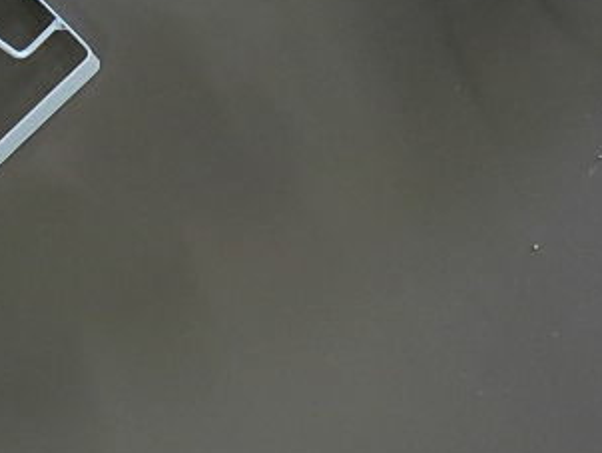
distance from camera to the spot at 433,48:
433 millimetres
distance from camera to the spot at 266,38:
442 millimetres
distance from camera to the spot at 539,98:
422 millimetres
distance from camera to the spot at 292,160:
427 millimetres
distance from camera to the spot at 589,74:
423 millimetres
